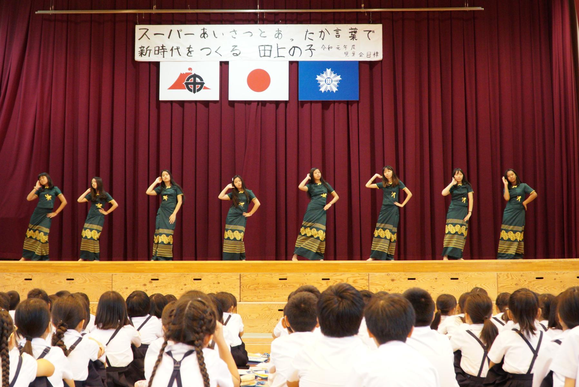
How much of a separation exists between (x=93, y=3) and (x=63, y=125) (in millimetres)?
2055

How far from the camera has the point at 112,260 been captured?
885cm

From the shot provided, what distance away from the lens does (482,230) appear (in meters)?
8.90

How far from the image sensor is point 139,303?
3535 millimetres

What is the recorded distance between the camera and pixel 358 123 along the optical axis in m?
9.06

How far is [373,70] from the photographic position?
9.10 meters

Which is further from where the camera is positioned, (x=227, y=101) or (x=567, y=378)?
(x=227, y=101)

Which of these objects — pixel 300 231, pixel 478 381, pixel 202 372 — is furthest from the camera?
pixel 300 231

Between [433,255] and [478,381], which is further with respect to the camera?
[433,255]

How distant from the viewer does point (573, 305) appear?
7.41 ft

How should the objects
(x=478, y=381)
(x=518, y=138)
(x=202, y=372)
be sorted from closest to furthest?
1. (x=202, y=372)
2. (x=478, y=381)
3. (x=518, y=138)

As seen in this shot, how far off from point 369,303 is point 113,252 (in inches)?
297

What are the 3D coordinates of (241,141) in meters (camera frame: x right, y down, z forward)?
(-0.77, -0.85, 9.05)

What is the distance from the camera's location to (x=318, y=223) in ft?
25.0

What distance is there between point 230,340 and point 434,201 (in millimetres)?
5858

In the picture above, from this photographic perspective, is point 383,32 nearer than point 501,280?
No

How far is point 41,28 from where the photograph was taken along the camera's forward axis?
9.09 meters

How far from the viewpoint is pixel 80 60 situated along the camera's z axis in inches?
357

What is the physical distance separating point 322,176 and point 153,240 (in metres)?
2.89

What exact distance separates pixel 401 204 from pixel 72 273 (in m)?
4.79

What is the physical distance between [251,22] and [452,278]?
530cm

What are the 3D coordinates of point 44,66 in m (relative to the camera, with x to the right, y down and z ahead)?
(-3.99, -2.07, 9.08)

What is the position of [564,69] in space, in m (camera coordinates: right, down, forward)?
(4.32, -1.95, 8.78)
